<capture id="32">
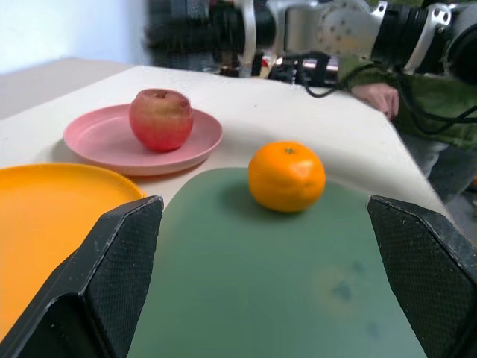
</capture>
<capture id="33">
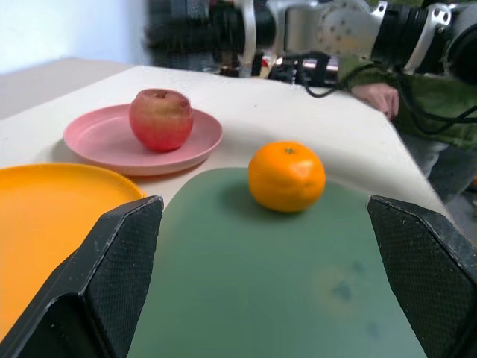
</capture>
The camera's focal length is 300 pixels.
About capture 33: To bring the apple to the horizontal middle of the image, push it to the right.
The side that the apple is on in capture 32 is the left.
